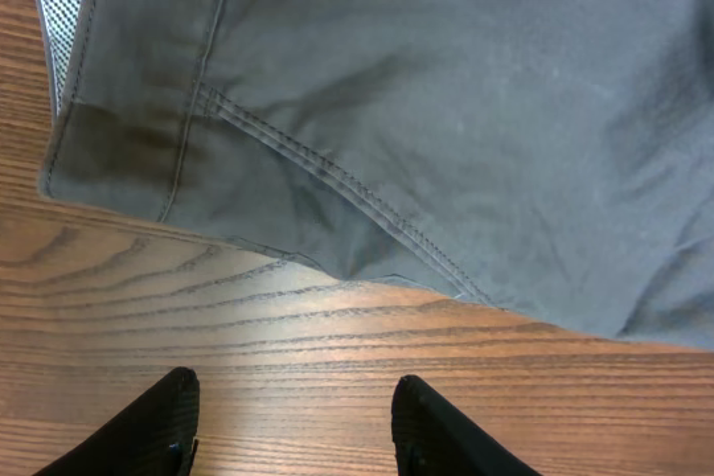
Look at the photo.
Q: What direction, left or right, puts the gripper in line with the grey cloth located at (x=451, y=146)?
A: right
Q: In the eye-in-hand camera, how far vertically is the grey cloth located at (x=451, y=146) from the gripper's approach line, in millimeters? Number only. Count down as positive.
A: -30
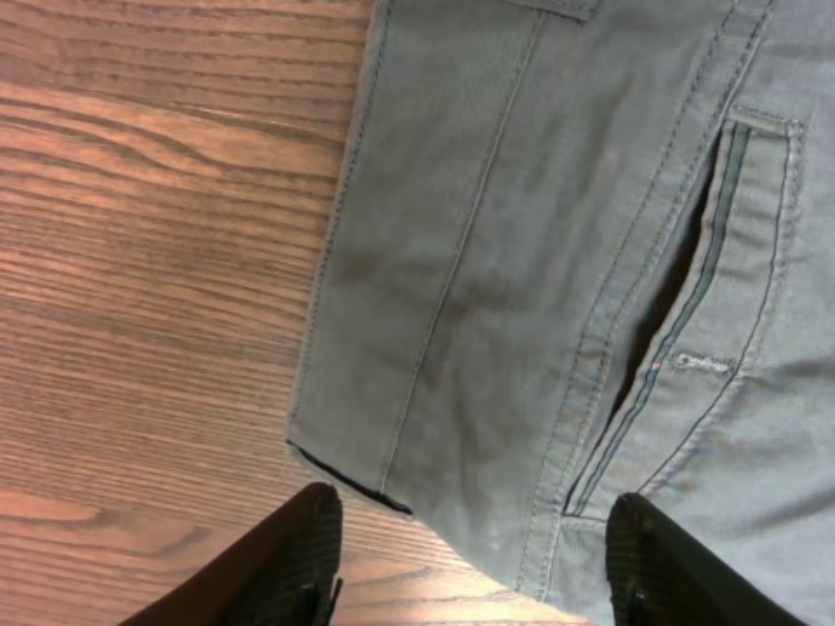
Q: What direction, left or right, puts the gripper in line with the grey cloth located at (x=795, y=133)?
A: right
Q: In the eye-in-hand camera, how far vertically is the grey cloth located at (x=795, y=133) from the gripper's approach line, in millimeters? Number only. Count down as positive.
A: -50
